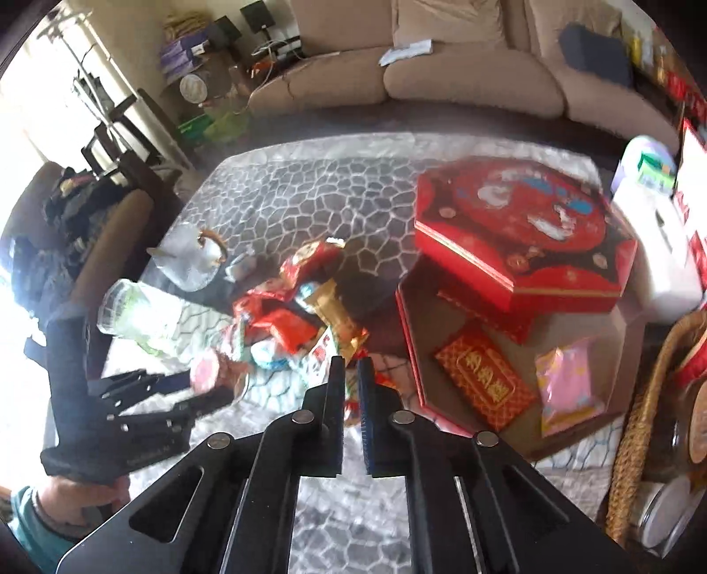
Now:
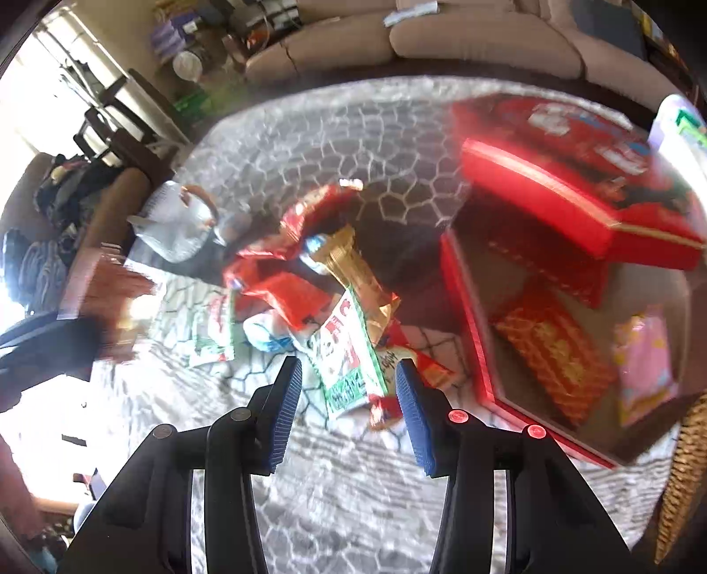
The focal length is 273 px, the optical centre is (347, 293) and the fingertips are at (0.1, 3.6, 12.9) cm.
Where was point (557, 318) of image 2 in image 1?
[485, 351]
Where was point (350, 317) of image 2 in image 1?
[329, 346]
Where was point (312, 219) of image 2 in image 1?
[305, 270]
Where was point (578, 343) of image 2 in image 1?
[501, 370]
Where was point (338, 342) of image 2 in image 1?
[321, 363]
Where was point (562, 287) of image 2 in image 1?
[495, 327]
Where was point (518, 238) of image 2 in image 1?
[458, 291]
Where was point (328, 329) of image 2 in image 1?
[315, 353]
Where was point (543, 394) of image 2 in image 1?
[470, 407]
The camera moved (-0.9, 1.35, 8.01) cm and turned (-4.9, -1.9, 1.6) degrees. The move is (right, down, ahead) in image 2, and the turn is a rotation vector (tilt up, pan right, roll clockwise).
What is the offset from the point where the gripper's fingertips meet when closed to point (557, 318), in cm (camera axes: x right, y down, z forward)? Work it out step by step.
Same point in image 1: (485, 351)
Lens distortion: too large to triangulate
Depth by eye ≈ 15.0 cm
Right of the camera ≈ 14.8 cm
Down from the camera ≈ 1.8 cm
Offset = (right, down, depth) − fingertips = (14.8, 1.8, 15.0) − (0.1, 3.6, 12.9) = (14.7, -1.8, 2.1) cm
Between the fingers? no
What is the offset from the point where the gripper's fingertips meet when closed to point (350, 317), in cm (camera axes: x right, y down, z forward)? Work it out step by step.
Same point in image 1: (329, 346)
Lens distortion: small
With the camera's turn undone = (329, 346) rotated by (4.9, 1.9, -1.6) degrees = (339, 322)
Shift in x = 339 − 350 = -11 px
Pixels from centre = 339 − 347 = -8 px
Depth = (focal length × move right − pixels from centre × move ahead) / shift = (273 × (-0.9) − (-8) × 8.01) / (-11) = (-245.7 − (-64.08)) / (-11) = -181.62 / (-11) = 16.5 cm
Right of the camera = (x − centre x) × depth / focal length = (350 − 347) × 16.5 / 273 = 0.2 cm
Down from the camera = (y − centre y) × depth / focal length = (317 − 293) × 16.5 / 273 = 1.5 cm
Offset = (right, down, depth) − fingertips = (0.2, 1.5, 16.5) − (0.1, 3.6, 12.9) = (0.1, -2.1, 3.6) cm
Between the fingers? no
